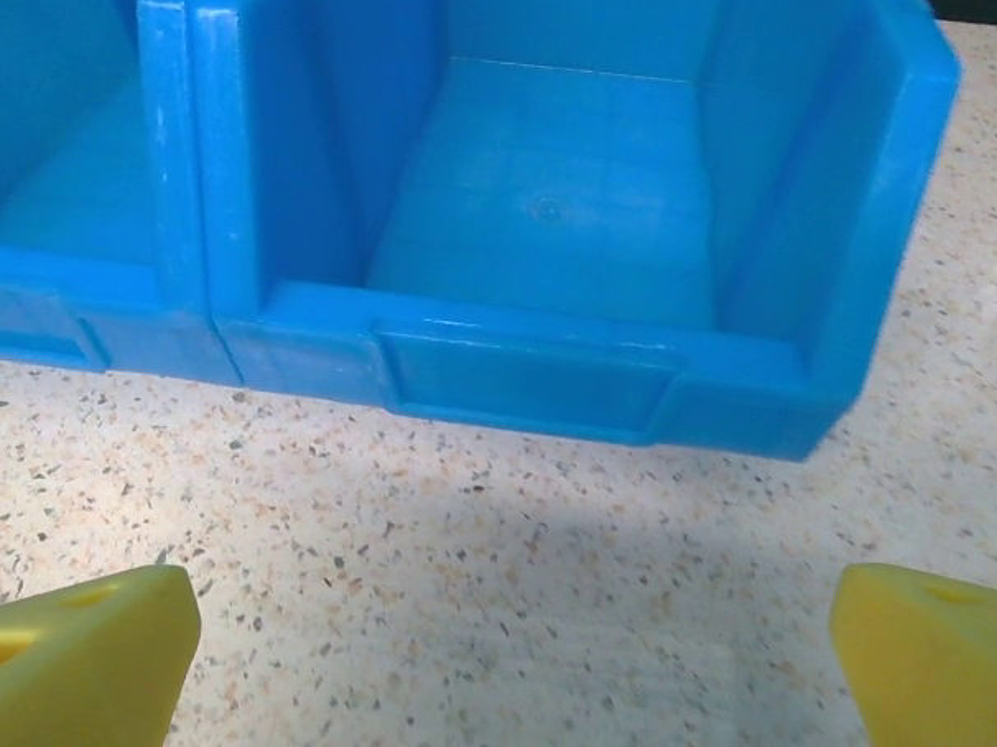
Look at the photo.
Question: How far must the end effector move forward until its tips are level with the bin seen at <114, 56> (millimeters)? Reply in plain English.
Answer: Ignoring sideways offset, the bin seen at <114, 56> is ahead of the fingertips along the tool axis by 275 mm.

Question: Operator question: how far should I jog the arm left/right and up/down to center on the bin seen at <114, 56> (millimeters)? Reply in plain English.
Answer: Pointing the fingers straight at the bin seen at <114, 56> calls for a shift of 192 mm to the left and 67 mm up.

